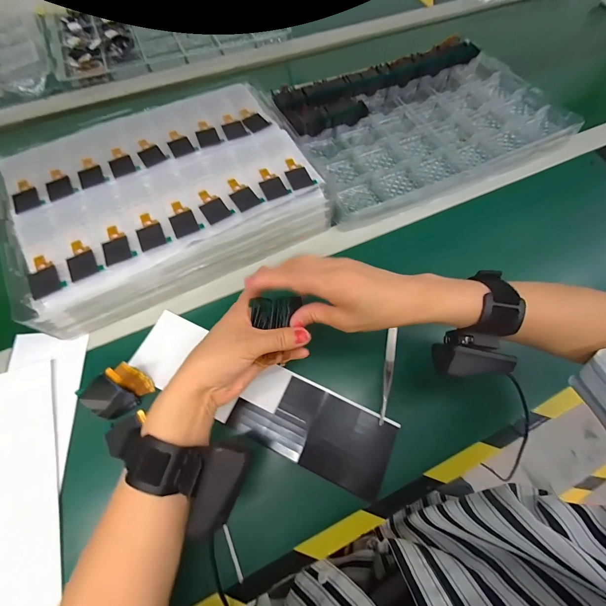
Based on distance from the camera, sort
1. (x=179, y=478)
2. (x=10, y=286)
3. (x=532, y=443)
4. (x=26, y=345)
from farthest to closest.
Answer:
(x=532, y=443) > (x=26, y=345) > (x=10, y=286) > (x=179, y=478)

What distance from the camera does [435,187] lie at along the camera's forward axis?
1.520ft

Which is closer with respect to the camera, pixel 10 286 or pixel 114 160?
pixel 10 286

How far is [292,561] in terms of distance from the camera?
11.45 inches

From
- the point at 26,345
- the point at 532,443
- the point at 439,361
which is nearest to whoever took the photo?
the point at 439,361

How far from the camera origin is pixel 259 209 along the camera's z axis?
35.8 cm

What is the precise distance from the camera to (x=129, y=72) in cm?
54.5

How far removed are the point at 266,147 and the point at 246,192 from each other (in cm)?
8.4

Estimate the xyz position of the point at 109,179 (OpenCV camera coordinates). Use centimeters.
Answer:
(-23.9, -15.2, 37.0)

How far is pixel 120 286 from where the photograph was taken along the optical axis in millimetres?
326

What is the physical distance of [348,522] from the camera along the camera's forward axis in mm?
301

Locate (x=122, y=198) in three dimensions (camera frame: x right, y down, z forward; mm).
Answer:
(-219, -127, 362)

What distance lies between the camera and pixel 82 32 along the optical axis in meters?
0.587

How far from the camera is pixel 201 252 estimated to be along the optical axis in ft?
1.154

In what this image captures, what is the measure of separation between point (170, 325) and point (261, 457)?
0.196 m

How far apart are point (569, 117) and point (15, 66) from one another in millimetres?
962

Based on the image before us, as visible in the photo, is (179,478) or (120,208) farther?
(120,208)

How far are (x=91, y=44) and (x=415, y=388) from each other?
846 mm

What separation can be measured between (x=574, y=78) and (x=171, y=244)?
1.174m

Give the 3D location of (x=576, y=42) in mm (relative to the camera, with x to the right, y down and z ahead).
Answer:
(736, -702, 805)

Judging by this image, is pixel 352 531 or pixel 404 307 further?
pixel 352 531

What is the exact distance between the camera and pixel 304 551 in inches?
11.36

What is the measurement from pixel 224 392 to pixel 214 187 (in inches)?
9.67
